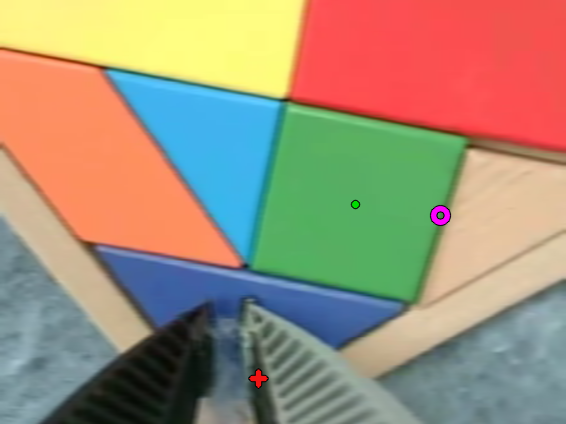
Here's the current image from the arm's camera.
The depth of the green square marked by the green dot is 4.6 inches.
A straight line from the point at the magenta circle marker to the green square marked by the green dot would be 0.7 inches long.
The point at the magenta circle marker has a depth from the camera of 4.6 inches.
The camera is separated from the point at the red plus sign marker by 4.3 inches.
